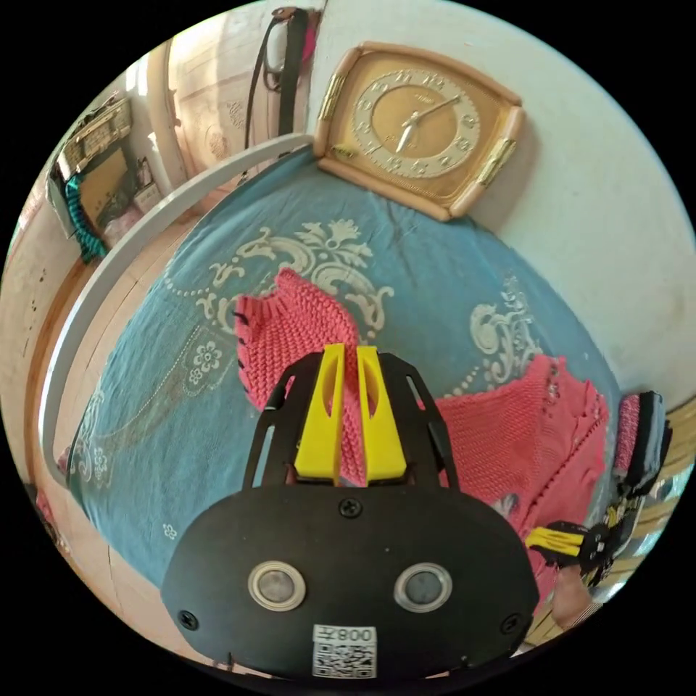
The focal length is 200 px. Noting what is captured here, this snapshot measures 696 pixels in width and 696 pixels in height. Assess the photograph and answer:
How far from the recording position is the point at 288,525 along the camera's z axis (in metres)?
0.04

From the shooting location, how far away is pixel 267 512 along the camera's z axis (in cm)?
4.4

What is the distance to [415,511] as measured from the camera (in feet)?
0.15

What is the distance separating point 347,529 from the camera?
0.138ft

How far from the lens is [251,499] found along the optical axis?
4.7 cm

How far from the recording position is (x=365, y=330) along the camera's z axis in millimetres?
201

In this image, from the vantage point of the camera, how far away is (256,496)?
0.158ft

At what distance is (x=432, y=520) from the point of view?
4.2cm

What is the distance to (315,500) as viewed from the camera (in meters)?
0.05
